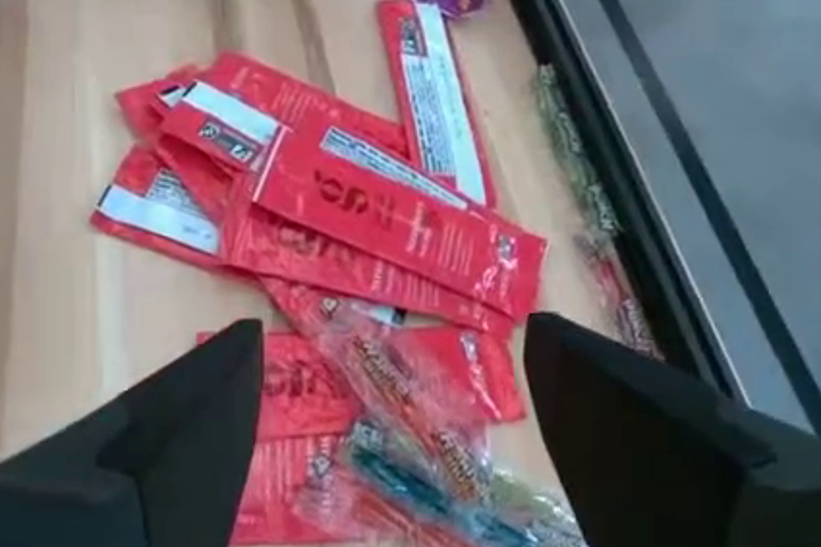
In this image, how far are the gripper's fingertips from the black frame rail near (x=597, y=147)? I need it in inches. About 11.7 inches.
